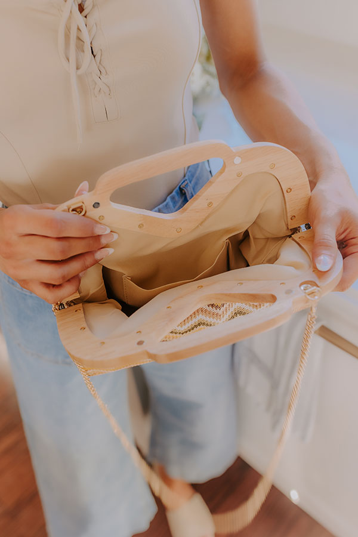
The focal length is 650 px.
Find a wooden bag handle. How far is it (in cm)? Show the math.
Pixel: (180, 306)
Edges: (68, 351), (340, 275)
Apparent size = sqrt((340 - 68)^2 + (351 - 275)^2) = 282 px
Real size ≈ 26.0 cm
Depth = focal length * real size / apparent size = 650 * 26.0 / 282 = 59.9 cm
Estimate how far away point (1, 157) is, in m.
0.687
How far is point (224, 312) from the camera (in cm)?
63.6
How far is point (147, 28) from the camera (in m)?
0.680
